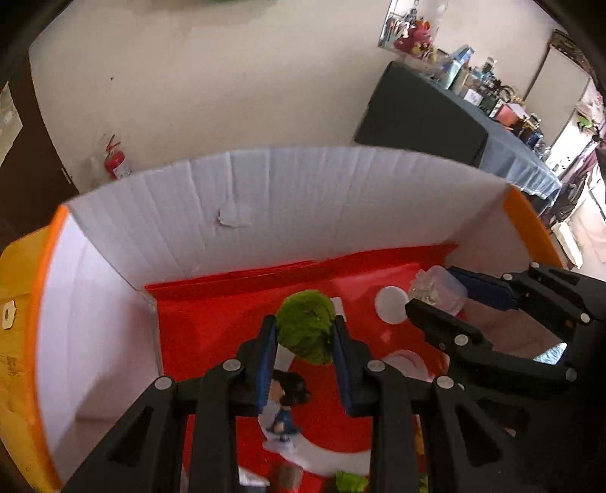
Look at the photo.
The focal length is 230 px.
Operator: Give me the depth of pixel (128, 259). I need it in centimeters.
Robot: 10 cm
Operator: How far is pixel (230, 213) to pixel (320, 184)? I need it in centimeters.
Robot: 4 cm
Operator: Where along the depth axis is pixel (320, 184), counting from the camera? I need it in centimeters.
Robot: 10 cm
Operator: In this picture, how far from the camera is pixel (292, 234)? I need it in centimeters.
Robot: 12 cm
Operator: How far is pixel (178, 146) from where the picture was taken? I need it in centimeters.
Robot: 79 cm
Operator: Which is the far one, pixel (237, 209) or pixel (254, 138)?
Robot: Pixel (254, 138)
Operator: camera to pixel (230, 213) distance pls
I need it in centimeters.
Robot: 10 cm
